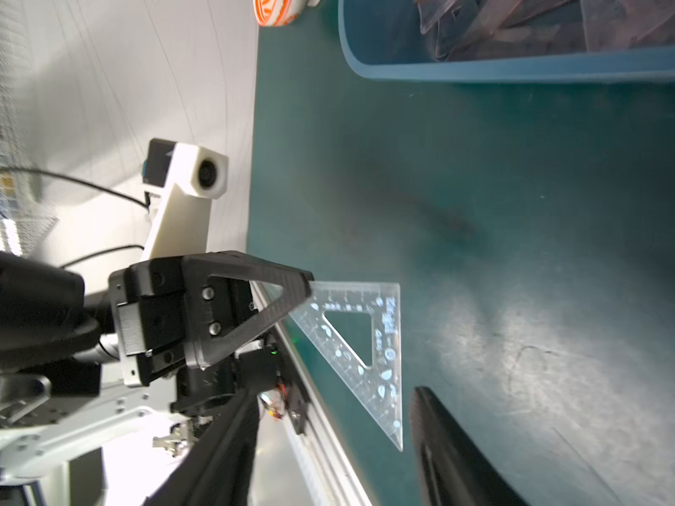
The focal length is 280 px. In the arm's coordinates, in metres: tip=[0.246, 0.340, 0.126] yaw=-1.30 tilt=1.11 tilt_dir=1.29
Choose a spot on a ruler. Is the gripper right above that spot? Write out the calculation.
Ruler: pixel (386, 349)
Where the gripper would land: (515, 351)
Offset right in the picture ≈ -0.023 m
Offset up in the picture ≈ 0.005 m
Picture right, in the arm's axes = (cos(yaw), sin(yaw)) = (cos(-1.30), sin(-1.30)) = (0.267, -0.964)
Picture up, in the arm's axes = (-sin(yaw), cos(yaw)) = (0.964, 0.267)
Move = offset right · picture right + offset up · picture up = -0.023 · (0.267, -0.964) + 0.005 · (0.964, 0.267) = (-0.001, 0.024) m
New position = tip + move = (0.246, 0.340) + (-0.001, 0.024) = (0.245, 0.364) m
Distance to move = √((-0.001)² + 0.024²) = 0.024 m
Lined up (within 0.02 m)? 0.024 ≥ 0.02, so no
